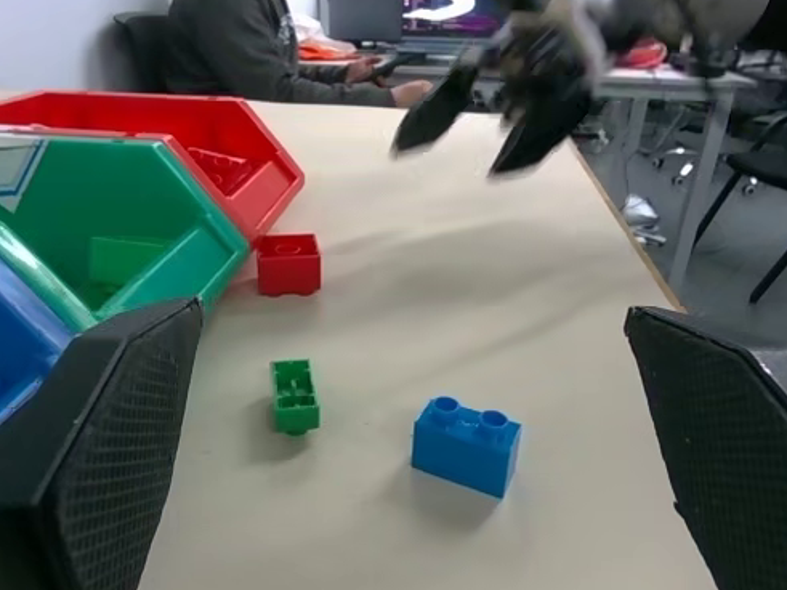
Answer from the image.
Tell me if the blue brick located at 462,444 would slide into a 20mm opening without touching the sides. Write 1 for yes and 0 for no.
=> 0
